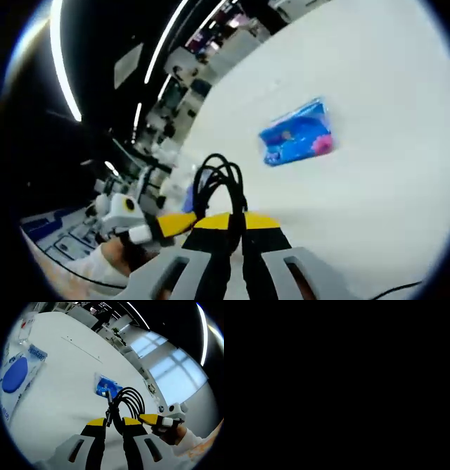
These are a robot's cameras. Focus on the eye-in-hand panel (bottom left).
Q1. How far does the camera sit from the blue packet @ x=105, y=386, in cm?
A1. 29.9 cm

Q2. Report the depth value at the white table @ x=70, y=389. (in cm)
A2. 18.0 cm

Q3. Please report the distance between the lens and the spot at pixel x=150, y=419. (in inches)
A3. 6.0 in

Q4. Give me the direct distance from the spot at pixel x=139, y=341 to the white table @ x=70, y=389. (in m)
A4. 4.437 m

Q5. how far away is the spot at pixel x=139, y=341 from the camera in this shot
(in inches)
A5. 137.8 in

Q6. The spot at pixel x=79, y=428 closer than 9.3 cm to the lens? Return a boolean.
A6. false

